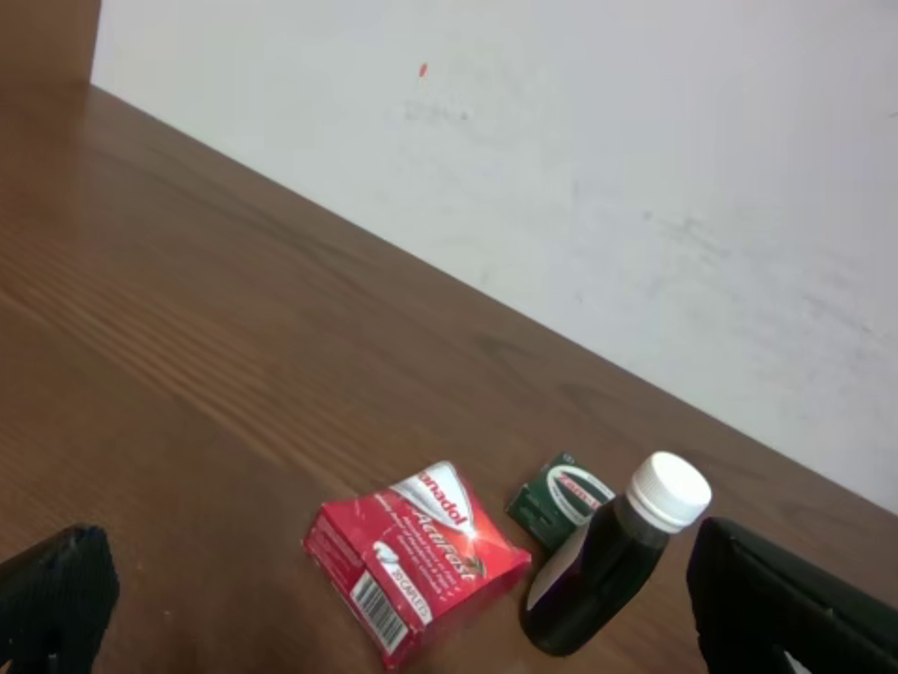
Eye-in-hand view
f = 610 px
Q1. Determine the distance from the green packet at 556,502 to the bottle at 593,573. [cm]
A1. Best guess: 8.2 cm.

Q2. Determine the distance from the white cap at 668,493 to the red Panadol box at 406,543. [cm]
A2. Best guess: 11.5 cm.

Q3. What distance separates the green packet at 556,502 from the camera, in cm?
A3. Its depth is about 35.6 cm.

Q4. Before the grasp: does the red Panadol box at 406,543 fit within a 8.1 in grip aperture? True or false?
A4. true

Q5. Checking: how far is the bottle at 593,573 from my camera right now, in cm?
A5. Somewhere near 27.5 cm.

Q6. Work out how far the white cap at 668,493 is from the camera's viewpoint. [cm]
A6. About 25.6 cm from the camera.

